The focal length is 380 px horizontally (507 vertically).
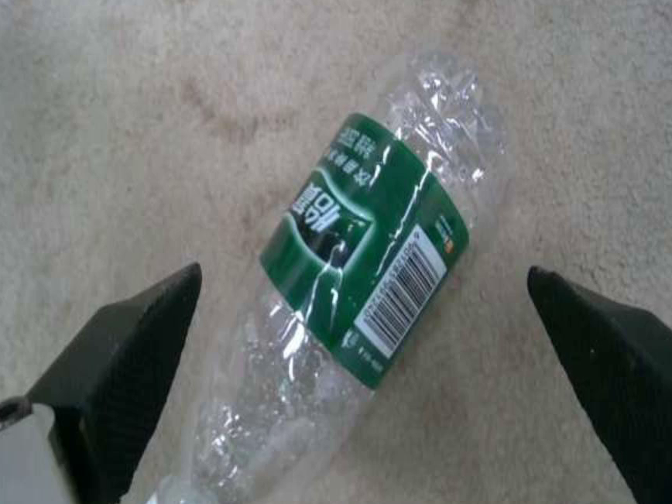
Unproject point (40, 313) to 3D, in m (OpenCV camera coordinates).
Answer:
(-0.157, 0.025, 0.195)

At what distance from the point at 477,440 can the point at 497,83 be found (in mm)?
129

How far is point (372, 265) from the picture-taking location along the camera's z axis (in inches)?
4.92

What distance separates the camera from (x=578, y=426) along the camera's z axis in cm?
16.2

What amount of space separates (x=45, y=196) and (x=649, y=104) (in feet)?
1.03

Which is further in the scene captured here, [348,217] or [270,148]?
[270,148]

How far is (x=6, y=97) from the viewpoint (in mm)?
219

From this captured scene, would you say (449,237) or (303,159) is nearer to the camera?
(449,237)

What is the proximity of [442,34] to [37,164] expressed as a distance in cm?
22.9

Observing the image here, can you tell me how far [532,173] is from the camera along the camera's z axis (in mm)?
182

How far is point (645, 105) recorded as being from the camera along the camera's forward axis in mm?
182

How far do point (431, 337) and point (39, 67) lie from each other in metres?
0.25

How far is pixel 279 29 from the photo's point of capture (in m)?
0.21

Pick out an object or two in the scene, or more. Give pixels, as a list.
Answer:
- clear bottle (361, 252)

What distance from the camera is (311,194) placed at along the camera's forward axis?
0.442 feet

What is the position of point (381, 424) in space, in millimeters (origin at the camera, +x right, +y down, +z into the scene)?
(20, 58, 170)

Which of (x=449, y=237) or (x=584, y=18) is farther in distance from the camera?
(x=584, y=18)

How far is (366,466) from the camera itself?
16.7 centimetres
